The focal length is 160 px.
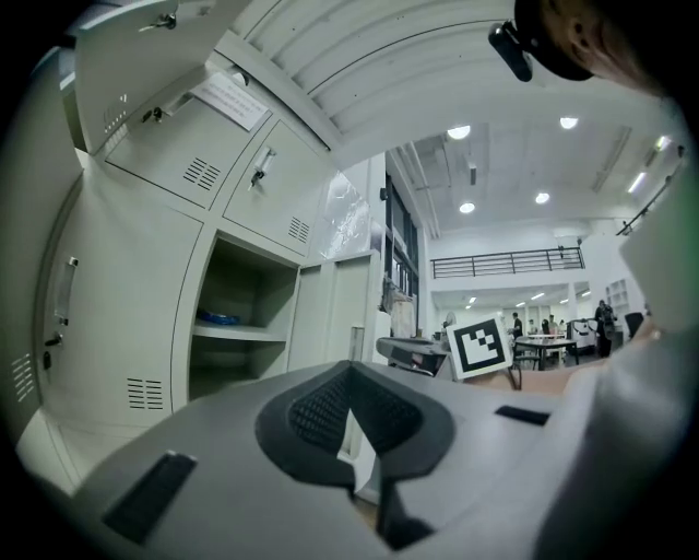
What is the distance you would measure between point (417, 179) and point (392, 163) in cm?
104.7

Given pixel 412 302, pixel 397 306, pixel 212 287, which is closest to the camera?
pixel 212 287

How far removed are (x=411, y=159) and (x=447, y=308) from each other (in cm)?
507.0

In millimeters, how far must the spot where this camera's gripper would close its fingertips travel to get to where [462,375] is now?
140

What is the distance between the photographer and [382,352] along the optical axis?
0.800 ft

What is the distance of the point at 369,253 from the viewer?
1.128 ft

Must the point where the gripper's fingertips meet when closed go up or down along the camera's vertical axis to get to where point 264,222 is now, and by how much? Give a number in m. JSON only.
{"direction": "up", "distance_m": 0.203}

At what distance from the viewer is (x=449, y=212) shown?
4991 mm

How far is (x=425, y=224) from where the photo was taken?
5.315 metres

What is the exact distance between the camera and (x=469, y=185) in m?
3.801

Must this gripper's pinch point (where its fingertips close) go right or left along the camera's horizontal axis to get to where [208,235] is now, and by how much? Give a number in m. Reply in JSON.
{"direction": "left", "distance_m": 0.295}

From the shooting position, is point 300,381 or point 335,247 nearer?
point 300,381

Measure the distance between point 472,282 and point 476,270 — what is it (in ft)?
1.490

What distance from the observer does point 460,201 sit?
14.613ft

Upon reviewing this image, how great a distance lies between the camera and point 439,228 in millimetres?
5749

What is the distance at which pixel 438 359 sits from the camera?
189 mm

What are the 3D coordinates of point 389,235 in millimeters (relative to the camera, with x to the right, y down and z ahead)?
(788, -871, 3076)

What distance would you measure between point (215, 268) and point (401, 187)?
4.643 meters

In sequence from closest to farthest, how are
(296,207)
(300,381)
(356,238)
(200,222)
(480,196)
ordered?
(300,381) < (200,222) < (296,207) < (356,238) < (480,196)

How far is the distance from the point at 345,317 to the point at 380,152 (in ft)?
4.989

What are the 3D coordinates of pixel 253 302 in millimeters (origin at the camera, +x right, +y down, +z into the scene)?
(-443, 101, 713)

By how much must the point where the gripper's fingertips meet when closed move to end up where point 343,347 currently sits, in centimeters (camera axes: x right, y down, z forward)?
(-1.8, 8.5, 22.0)

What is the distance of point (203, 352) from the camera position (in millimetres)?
527

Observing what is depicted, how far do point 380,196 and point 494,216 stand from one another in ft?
17.180

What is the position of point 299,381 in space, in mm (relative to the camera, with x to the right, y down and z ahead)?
(-25, 52, 77)

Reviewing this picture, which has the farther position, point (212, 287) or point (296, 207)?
point (212, 287)

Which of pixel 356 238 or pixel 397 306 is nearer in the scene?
pixel 356 238
